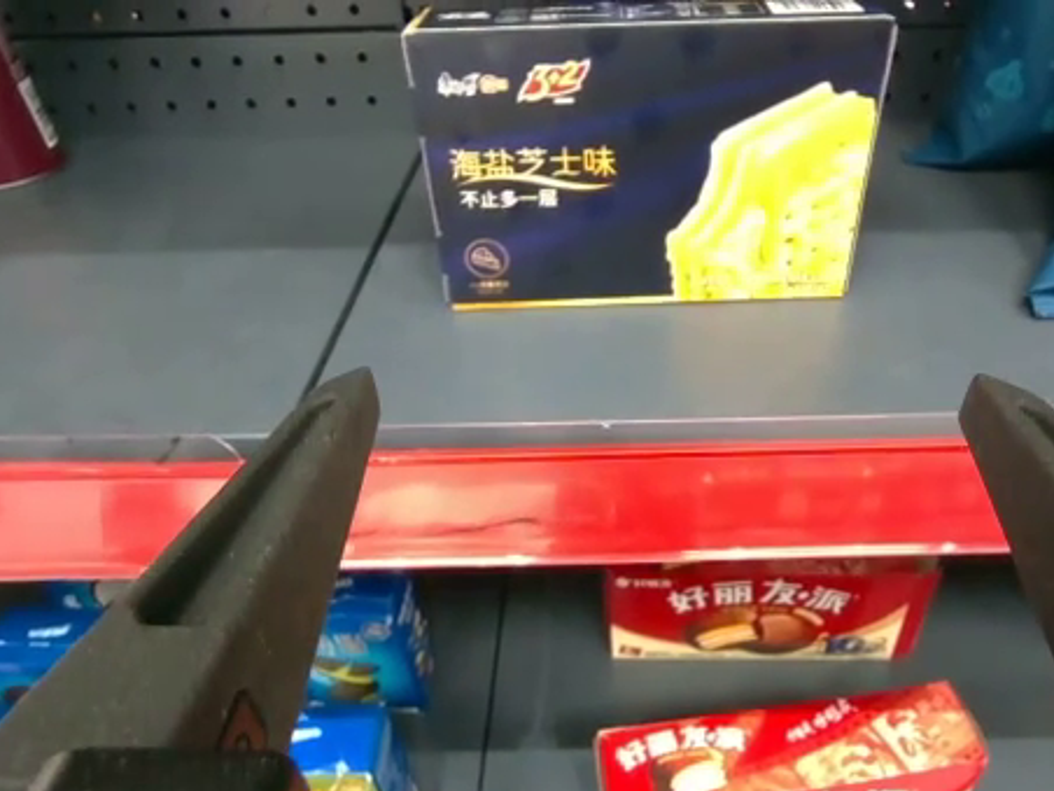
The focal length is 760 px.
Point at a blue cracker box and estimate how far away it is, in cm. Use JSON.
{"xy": [649, 157], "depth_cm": 30.2}
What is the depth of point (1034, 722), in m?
0.605
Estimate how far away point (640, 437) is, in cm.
27.0
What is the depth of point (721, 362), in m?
0.299
